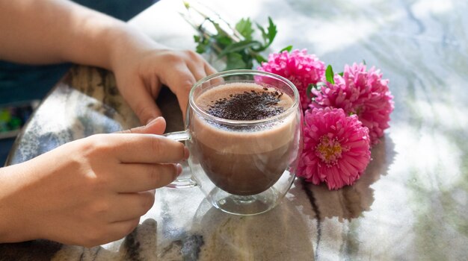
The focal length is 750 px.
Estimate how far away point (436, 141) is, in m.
0.643
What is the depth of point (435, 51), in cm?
76.7
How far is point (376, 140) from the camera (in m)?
0.637
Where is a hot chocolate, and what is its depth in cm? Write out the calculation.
Pixel: (243, 142)
Edge pixels: (241, 195), (246, 83)
Span in the image = sqrt((246 - 241)**2 + (195 - 83)**2) = 112 px
Actual span ~ 8.2 cm
Distance = focal length * actual span / span in the image = 750 * 8.2 / 112 = 54.9 cm
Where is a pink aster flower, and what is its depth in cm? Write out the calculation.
Pixel: (359, 98)
Edge pixels: (327, 83), (389, 114)
Span in the image = sqrt((389 - 327)**2 + (114 - 83)**2) = 69 px
Actual span ~ 5.9 cm
Distance = focal length * actual span / span in the image = 750 * 5.9 / 69 = 64.1 cm
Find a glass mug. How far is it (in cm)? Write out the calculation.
Pixel: (242, 146)
Edge pixels: (238, 213), (245, 70)
Span in the image = sqrt((245 - 238)**2 + (213 - 70)**2) = 143 px
Actual span ~ 10.7 cm
Distance = focal length * actual span / span in the image = 750 * 10.7 / 143 = 56.1 cm
